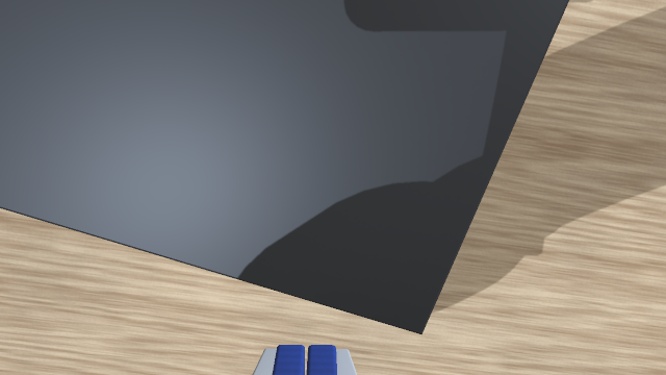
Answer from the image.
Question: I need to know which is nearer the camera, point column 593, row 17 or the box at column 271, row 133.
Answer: The box at column 271, row 133.

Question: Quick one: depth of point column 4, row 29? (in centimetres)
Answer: ~8.6 centimetres.

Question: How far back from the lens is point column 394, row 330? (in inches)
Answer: ~6.9 inches.

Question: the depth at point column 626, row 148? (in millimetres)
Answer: ~160 millimetres.

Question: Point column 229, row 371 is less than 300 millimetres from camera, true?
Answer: Yep.

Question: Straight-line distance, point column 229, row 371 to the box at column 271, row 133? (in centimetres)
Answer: ~12.5 centimetres.

